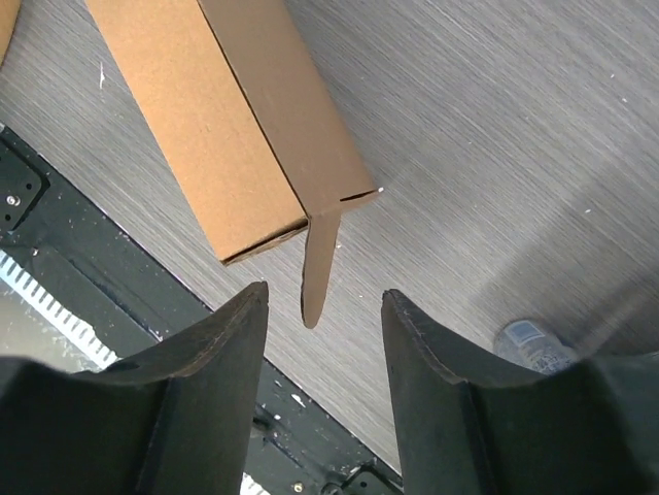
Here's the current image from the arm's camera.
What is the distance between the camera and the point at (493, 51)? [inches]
About 12.9 inches.

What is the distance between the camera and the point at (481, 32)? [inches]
About 12.8 inches.

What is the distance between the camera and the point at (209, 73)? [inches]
About 6.8 inches.

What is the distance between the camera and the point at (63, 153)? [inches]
About 15.2 inches.

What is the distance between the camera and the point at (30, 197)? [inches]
About 15.2 inches.

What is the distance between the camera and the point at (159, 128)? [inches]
About 7.2 inches.

